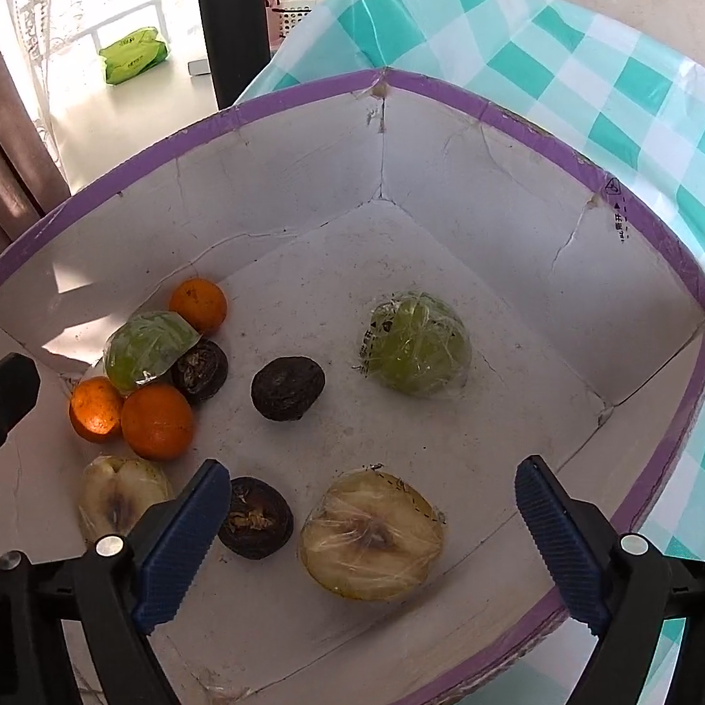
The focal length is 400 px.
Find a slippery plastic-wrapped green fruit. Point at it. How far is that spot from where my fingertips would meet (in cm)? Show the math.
Where the fingertips would meet: pixel (378, 468), depth ≈ 12.9 cm
Slippery plastic-wrapped green fruit: pixel (417, 342), depth ≈ 20.7 cm
Ahead = object depth - fingertip depth = 20.7 - 12.9 = 7.8 cm
Right of the fingertips ≈ 2.1 cm
Down from the fingertips ≈ -4.5 cm
Distance = √(ahead² + right² + down²) = √(7.8² + 2.1² + (-4.5)²) = 9.2 cm
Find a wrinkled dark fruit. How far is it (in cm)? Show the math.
Location: (284, 388)
Edges: (262, 414), (310, 359)
Span in the image = √((310 - 262)² + (414 - 359)²) = 73 px
Actual span ≈ 3.8 cm
Distance from the camera = focal length × actual span / span in the image = 400 × 3.8 / 73 = 20.8 cm
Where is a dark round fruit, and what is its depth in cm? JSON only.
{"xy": [256, 528], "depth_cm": 17.1}
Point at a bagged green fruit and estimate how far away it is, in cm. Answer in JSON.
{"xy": [148, 345], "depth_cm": 18.8}
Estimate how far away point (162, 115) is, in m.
0.387
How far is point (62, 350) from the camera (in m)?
0.209
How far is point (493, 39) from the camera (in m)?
0.269
